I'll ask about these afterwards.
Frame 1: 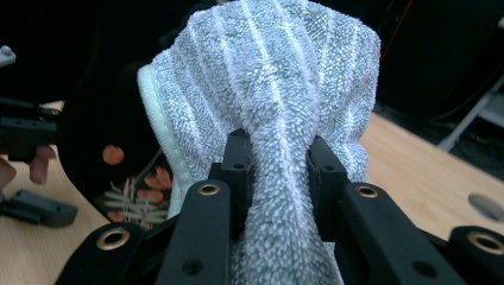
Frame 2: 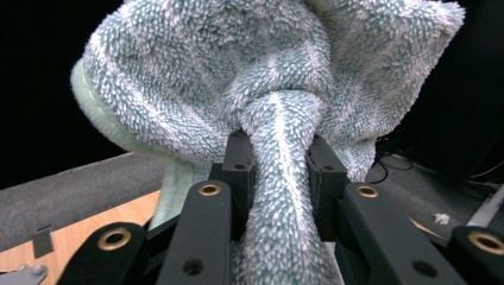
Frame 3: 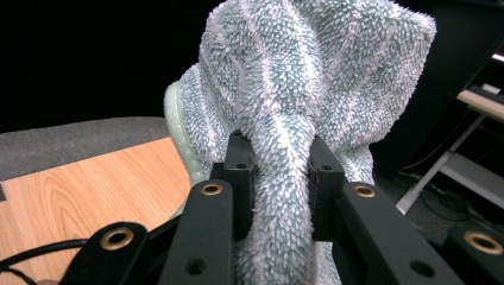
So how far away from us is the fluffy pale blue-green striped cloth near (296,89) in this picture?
8.9cm
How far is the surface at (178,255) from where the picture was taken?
5.2cm
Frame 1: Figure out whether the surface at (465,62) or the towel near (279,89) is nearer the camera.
the towel near (279,89)
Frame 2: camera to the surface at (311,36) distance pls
8.8cm
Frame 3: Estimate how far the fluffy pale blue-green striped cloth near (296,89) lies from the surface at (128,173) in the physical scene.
41.1cm
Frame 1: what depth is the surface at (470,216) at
34.5cm
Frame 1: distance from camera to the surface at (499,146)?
154.4cm
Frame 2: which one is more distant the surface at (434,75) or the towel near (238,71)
the surface at (434,75)
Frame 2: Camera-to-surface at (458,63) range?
129.9cm
